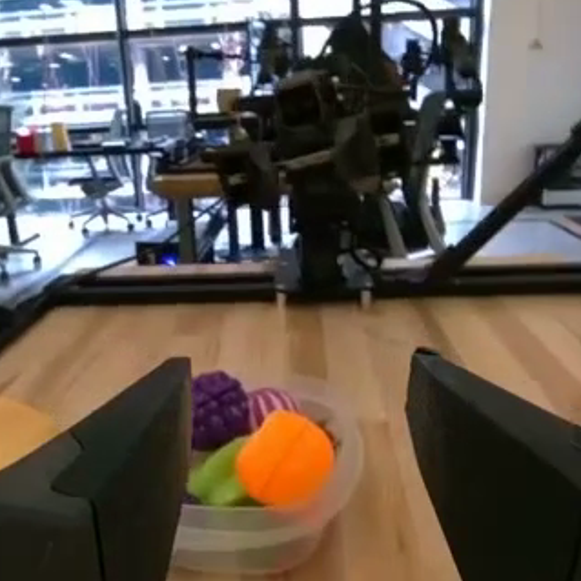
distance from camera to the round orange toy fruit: 31.2 centimeters.
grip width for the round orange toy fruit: 4.6 centimeters.
